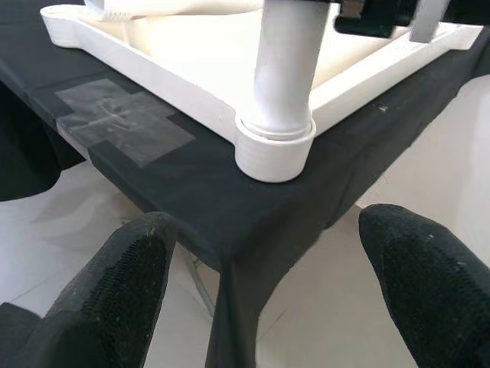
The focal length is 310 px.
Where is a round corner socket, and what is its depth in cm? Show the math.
Pixel: (268, 160)
Endpoints: (235, 147), (309, 152)
Apparent size = √((309 − 235)² + (152 − 147)²) = 74 px
Real size ≈ 5.6 cm
Depth = focal length × real size / apparent size = 310 × 5.6 / 74 = 23.5 cm
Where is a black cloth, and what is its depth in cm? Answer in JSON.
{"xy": [434, 281], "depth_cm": 6.8}
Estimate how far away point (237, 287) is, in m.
0.210
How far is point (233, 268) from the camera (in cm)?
20.0
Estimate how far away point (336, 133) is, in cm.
29.8
